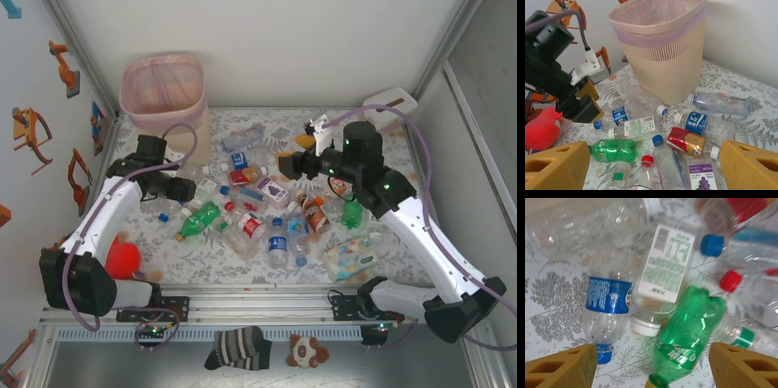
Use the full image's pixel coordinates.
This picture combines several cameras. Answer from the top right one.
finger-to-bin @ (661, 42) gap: 0.336m
